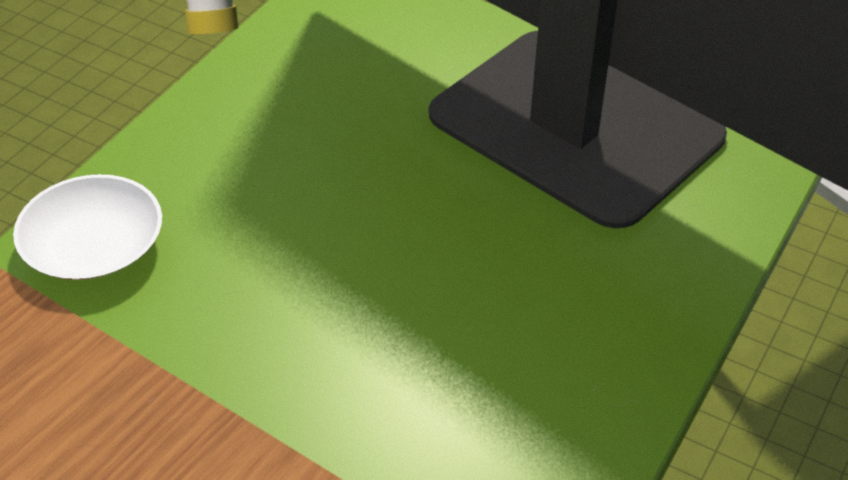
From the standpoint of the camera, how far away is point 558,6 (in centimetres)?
101.1

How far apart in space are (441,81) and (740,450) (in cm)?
88.6

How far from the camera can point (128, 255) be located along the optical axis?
3.288ft

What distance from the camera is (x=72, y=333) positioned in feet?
3.12

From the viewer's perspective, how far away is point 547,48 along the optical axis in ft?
3.43

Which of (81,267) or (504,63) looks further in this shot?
(504,63)

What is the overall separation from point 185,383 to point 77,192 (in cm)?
21.2

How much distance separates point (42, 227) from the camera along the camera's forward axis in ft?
3.33

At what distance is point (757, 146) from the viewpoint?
1105mm

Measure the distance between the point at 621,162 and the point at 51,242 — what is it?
1.530 feet

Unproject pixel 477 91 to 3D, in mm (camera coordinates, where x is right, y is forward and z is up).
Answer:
(47, 1137, 131)

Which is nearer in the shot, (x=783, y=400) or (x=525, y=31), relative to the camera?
(x=525, y=31)

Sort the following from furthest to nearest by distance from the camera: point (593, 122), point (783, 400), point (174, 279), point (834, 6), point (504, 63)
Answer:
point (783, 400)
point (504, 63)
point (593, 122)
point (174, 279)
point (834, 6)

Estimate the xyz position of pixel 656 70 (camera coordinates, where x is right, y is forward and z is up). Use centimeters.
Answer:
(18.3, 101.3, 13.3)

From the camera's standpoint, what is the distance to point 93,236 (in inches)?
40.09

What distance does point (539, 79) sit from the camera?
3.521 feet

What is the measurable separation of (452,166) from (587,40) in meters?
0.16
